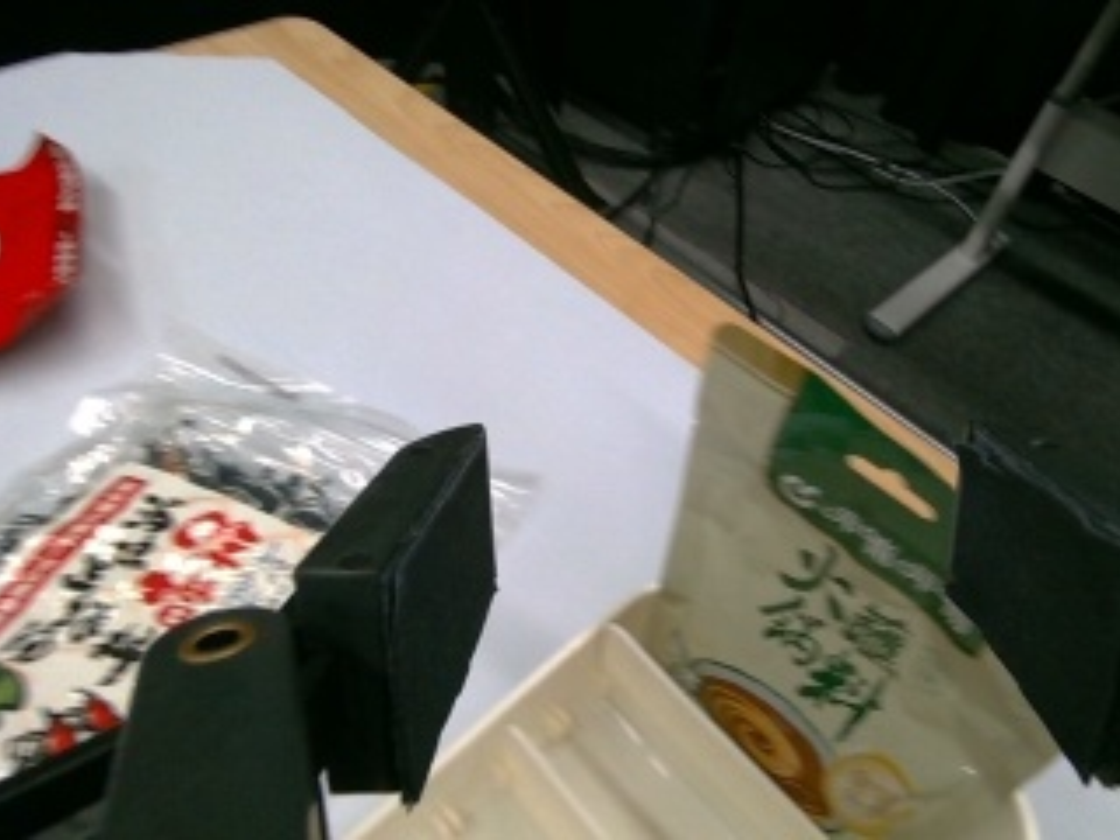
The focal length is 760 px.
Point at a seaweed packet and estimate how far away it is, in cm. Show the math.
Location: (810, 635)
Endpoints: (690, 461), (1015, 785)
Apparent size = sqrt((1015 - 690)^2 + (785 - 461)^2) = 459 px
Physical size: about 12.4 cm
Distance = focal length * physical size / apparent size = 760 * 12.4 / 459 = 20.5 cm
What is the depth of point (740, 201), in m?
1.73
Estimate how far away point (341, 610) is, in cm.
6.5
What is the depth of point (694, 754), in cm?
26.8
